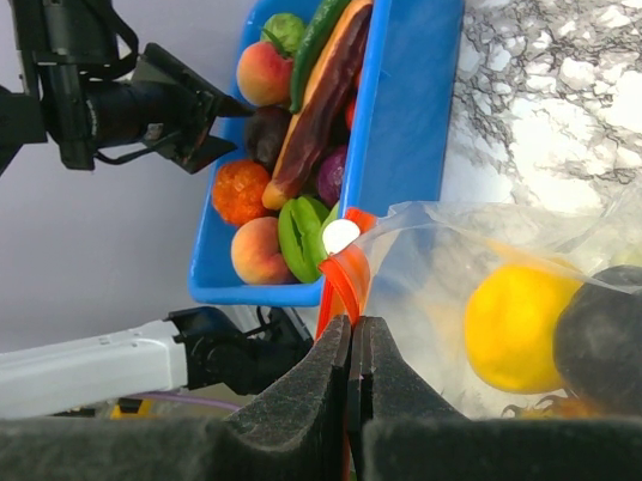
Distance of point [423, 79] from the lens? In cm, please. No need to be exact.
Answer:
It's roughly 49 centimeters from the lens.
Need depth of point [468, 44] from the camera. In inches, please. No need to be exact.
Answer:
Point [468, 44] sits about 20 inches away.
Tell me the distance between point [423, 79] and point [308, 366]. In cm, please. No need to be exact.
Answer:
My estimate is 44 centimeters.
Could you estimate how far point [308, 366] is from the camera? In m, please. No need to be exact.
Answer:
Looks like 0.10 meters.
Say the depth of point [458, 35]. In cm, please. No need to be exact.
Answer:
It's 54 centimeters away.
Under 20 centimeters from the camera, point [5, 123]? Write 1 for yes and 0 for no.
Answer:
0
